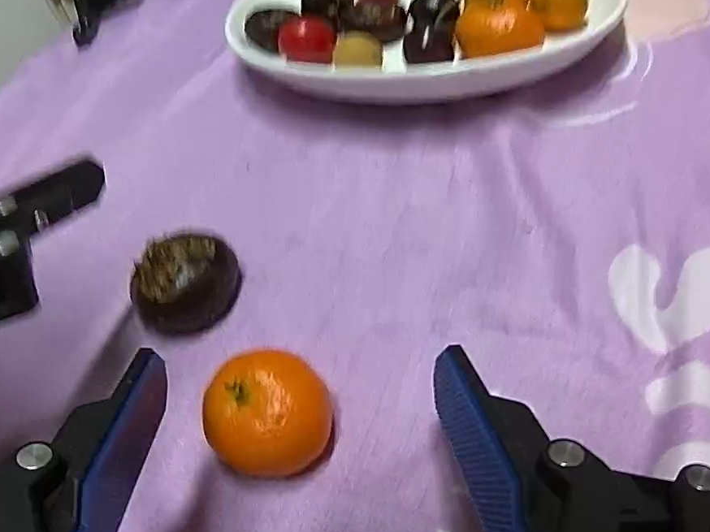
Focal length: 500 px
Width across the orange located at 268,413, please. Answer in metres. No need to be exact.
Close to 0.04 m.
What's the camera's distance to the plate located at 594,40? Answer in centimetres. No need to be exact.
Roughly 19 cm.
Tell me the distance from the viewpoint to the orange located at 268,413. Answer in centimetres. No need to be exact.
It's about 13 cm away.
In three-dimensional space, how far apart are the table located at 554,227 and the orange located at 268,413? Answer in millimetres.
I get 121 mm.
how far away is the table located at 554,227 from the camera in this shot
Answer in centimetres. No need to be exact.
The table located at 554,227 sits about 17 cm away.
